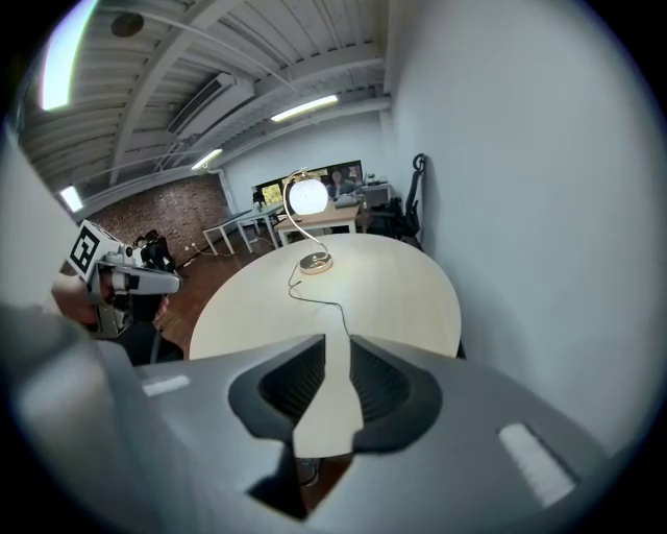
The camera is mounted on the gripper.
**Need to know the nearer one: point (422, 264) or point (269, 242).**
point (422, 264)

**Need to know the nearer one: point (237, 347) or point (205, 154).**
point (237, 347)

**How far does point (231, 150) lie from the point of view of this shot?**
about 3.25 metres

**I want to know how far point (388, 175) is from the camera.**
about 3.22 metres

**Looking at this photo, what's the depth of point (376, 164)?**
about 3.25 metres

